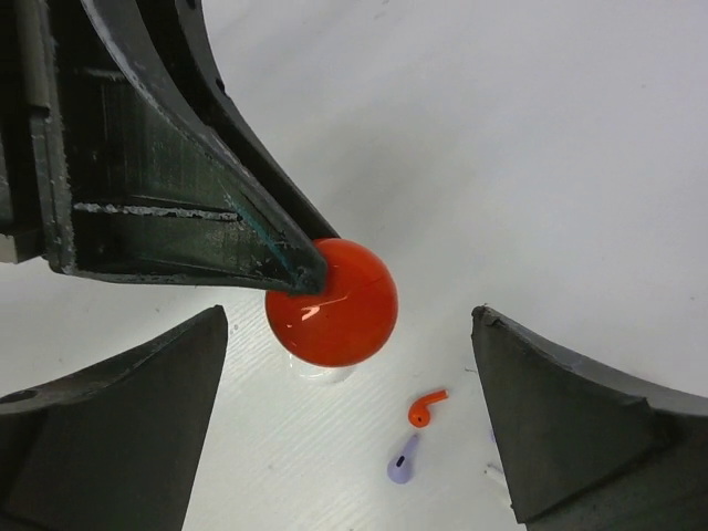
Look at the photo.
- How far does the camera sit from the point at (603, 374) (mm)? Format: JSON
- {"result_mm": 89}
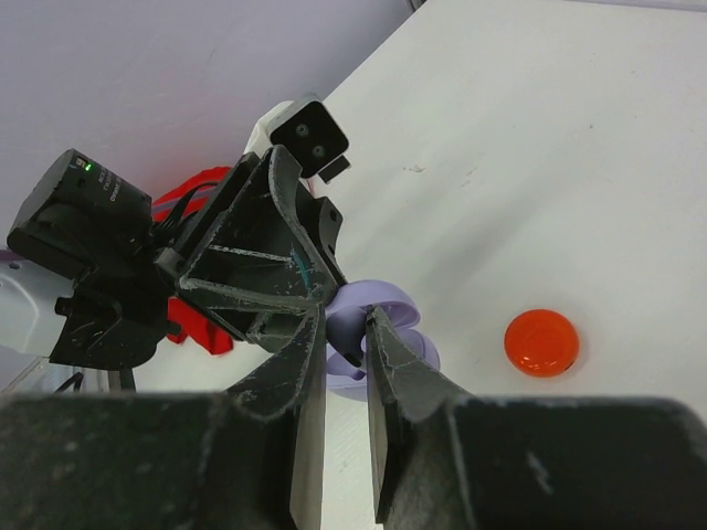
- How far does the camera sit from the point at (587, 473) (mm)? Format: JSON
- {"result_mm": 31}
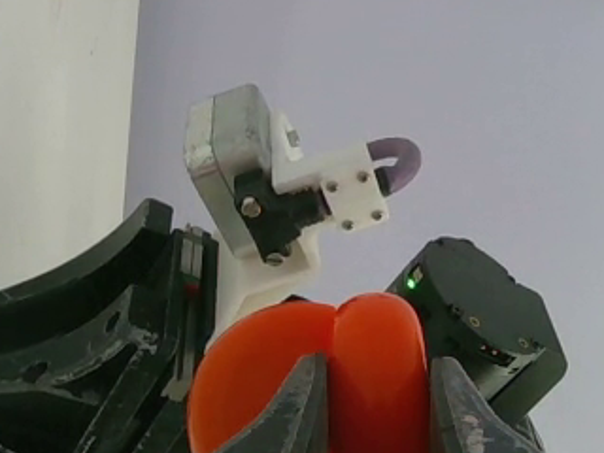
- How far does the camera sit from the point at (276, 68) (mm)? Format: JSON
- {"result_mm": 859}
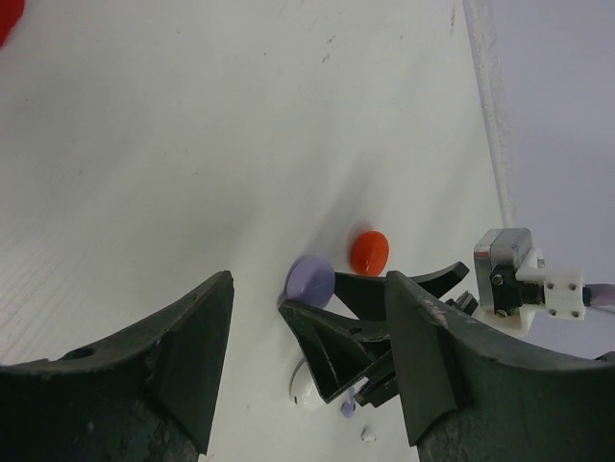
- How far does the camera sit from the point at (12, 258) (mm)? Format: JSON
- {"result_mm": 164}
